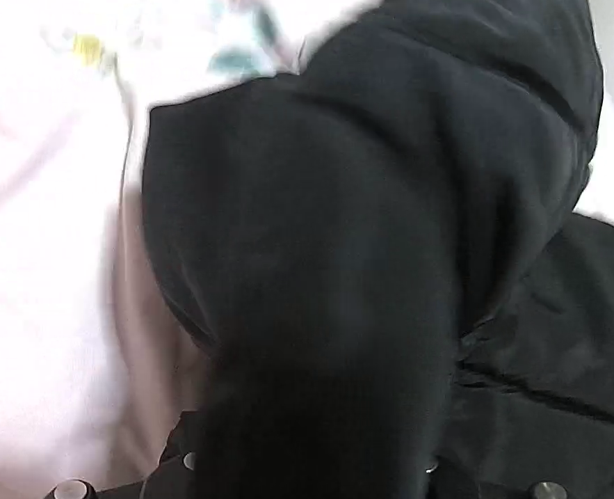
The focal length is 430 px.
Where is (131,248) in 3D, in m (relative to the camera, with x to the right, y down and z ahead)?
(-0.080, -0.001, 0.184)

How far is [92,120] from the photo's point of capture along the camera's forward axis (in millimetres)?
185

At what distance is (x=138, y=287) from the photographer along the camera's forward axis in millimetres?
182

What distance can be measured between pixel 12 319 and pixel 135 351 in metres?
0.059

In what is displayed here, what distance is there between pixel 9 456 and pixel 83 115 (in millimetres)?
159

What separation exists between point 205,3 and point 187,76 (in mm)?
75

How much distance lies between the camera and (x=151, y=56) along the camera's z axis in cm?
21.4

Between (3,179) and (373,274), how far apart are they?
0.174 metres

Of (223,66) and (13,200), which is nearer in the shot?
(13,200)

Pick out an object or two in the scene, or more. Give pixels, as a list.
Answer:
- black jacket (387,198)

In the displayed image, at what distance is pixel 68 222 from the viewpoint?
17.2 cm

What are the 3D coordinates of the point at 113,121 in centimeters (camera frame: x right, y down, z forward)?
(-9.6, -6.4, 19.1)

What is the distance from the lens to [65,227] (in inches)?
6.74

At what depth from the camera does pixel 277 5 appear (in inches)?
10.83

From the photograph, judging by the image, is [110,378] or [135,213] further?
[135,213]

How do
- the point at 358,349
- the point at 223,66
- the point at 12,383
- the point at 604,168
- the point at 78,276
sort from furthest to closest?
1. the point at 604,168
2. the point at 223,66
3. the point at 78,276
4. the point at 12,383
5. the point at 358,349

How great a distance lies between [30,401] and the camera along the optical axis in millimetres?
143

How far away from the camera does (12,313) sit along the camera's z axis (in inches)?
5.94
